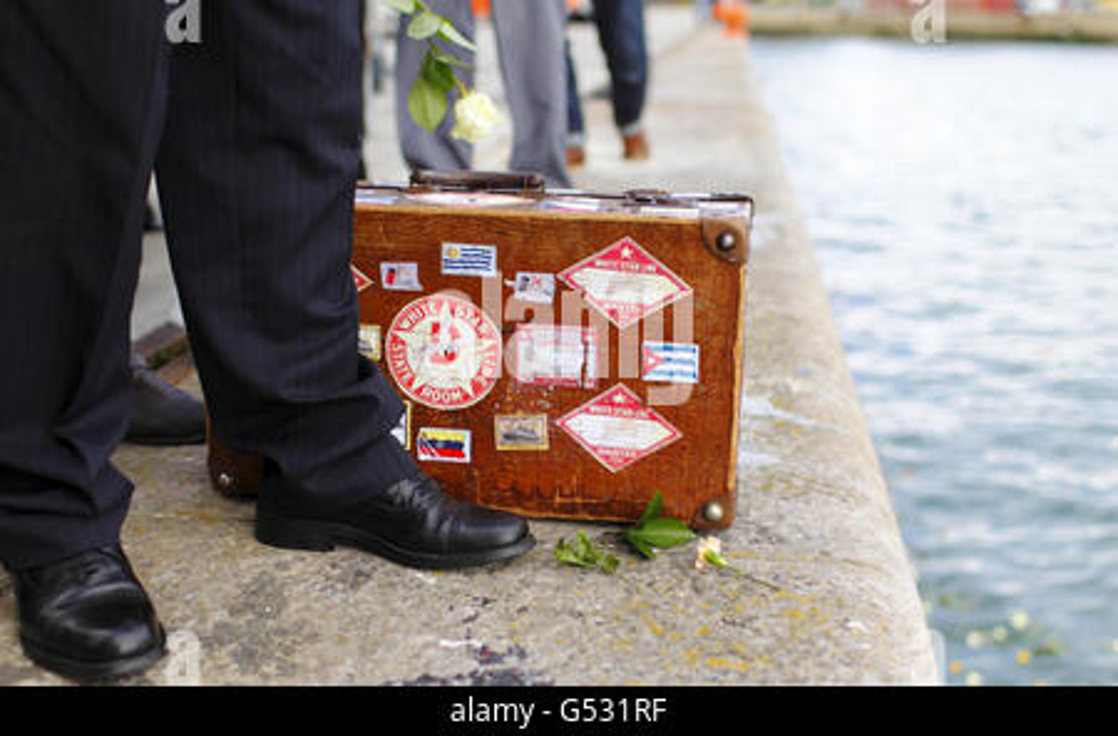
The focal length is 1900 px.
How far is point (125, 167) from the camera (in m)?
1.714
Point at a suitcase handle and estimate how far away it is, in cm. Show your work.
Position in the image: (480, 180)
Edge pixels: (411, 180), (545, 182)
Span in the image = √((545 - 411)² + (182 - 180)²) = 134 px
True span ≈ 14.9 cm
Depth = focal length · true span / span in the image = 1900 · 14.9 / 134 = 211.3 cm
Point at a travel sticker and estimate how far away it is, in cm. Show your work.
Position in the image: (624, 282)
Edge pixels: (560, 274), (689, 292)
Span in the image = √((689 - 560)² + (292 - 274)²) = 130 px
True span ≈ 13.6 cm
Depth = focal length · true span / span in the image = 1900 · 13.6 / 130 = 198.8 cm
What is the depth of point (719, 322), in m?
1.983
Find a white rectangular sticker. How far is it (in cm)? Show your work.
Position in the image: (555, 354)
Edge pixels: (515, 349), (595, 359)
Span in the image = √((595 - 515)² + (359 - 349)²) = 81 px
True span ≈ 8.5 cm
Depth = focal length · true span / span in the image = 1900 · 8.5 / 81 = 199.4 cm
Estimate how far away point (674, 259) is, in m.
1.971
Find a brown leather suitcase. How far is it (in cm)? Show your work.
Position in the image: (552, 341)
Edge pixels: (359, 297), (741, 381)
Span in the image = √((741 - 359)² + (381 - 297)²) = 391 px
True span ≈ 41.8 cm
Depth = focal length · true span / span in the image = 1900 · 41.8 / 391 = 203.1 cm
